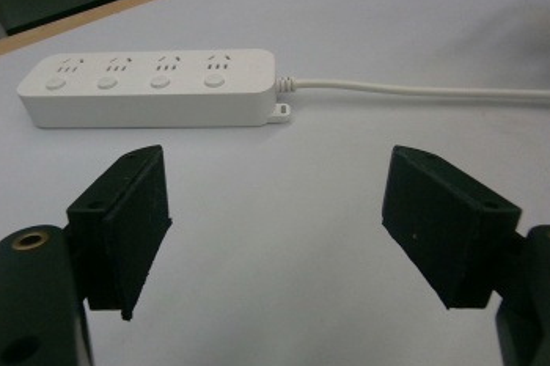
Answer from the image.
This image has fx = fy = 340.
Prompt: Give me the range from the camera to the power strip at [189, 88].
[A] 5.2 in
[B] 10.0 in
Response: B

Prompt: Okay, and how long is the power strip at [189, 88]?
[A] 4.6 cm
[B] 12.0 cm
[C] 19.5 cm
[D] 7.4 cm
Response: C

